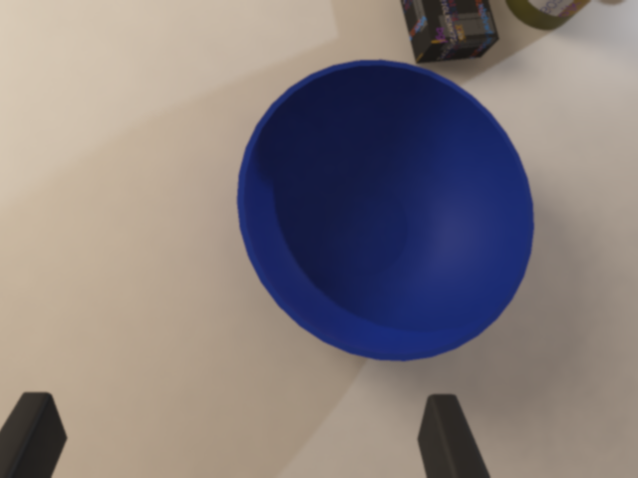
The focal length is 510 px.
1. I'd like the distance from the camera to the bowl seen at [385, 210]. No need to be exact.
Its depth is about 0.29 metres.
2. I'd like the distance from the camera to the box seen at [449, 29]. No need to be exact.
Its depth is about 0.30 metres.
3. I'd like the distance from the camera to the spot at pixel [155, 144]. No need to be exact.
Its depth is about 0.27 metres.
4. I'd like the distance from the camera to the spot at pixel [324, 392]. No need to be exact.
Its depth is about 0.27 metres.
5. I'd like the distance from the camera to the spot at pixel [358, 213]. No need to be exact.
Its depth is about 0.29 metres.
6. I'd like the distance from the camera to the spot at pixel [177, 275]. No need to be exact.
Its depth is about 0.26 metres.
